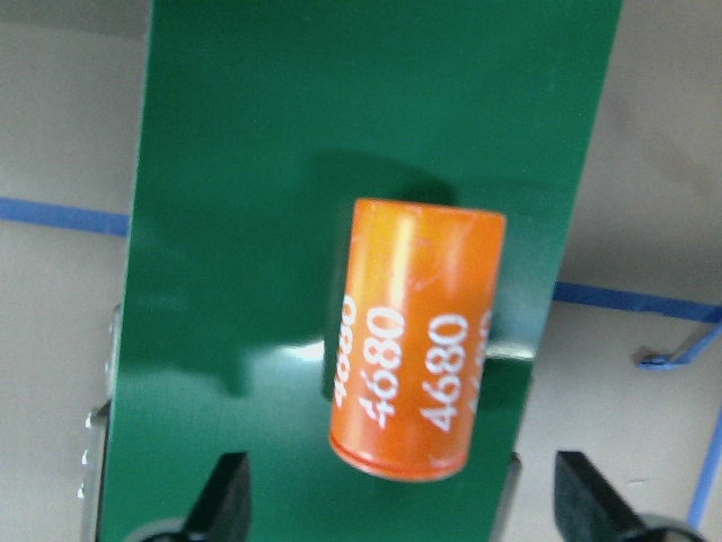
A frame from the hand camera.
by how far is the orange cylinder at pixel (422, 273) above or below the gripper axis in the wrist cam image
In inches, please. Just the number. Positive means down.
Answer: -2.3
